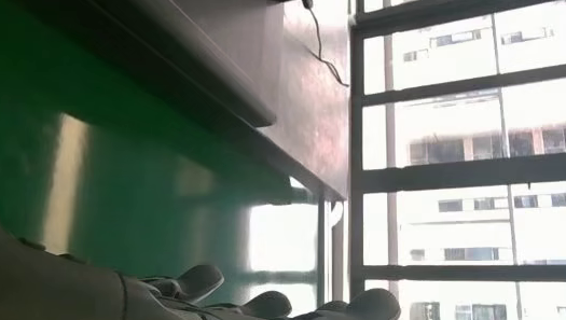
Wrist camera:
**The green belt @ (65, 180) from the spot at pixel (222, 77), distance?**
0.155 m

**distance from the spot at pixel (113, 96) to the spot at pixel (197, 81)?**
0.073 m

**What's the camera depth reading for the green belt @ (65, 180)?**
0.327 m

